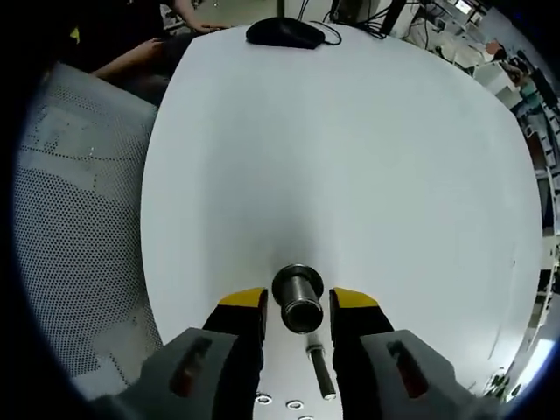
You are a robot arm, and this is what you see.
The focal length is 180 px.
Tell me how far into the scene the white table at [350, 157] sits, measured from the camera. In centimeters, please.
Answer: 15.6 centimeters
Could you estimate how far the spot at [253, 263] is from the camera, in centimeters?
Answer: 14.0 centimeters
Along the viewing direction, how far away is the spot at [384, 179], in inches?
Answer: 6.1 inches
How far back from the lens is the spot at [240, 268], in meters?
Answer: 0.139 meters
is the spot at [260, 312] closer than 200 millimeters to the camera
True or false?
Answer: True
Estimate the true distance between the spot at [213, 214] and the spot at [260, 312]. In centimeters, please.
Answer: 9.6 centimeters
